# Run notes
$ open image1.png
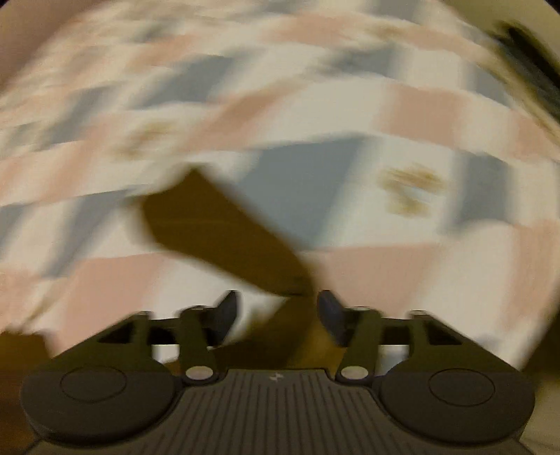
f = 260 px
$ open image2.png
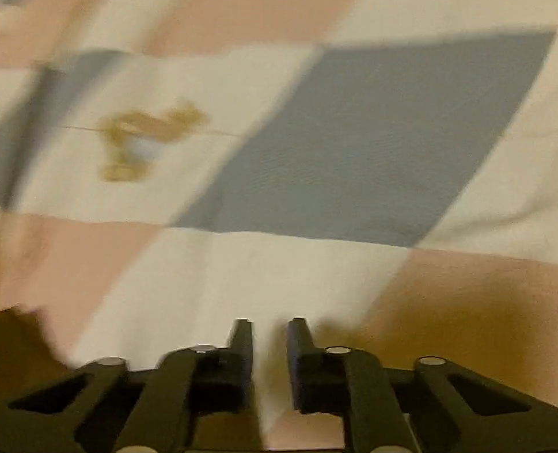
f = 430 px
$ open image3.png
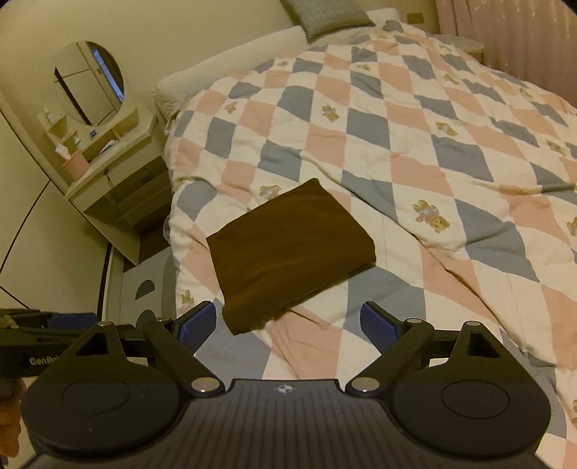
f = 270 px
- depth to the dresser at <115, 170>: 1098 millimeters
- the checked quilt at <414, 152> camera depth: 575 millimeters
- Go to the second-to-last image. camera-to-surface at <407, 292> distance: 196 millimeters
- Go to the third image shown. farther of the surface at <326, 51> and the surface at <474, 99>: the surface at <326, 51>
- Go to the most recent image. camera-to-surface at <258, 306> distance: 420 millimeters
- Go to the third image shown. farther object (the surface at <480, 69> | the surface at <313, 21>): the surface at <313, 21>
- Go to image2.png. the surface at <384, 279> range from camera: 200 millimeters
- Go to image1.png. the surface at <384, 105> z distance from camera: 242 millimeters
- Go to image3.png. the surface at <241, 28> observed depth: 1096 millimeters
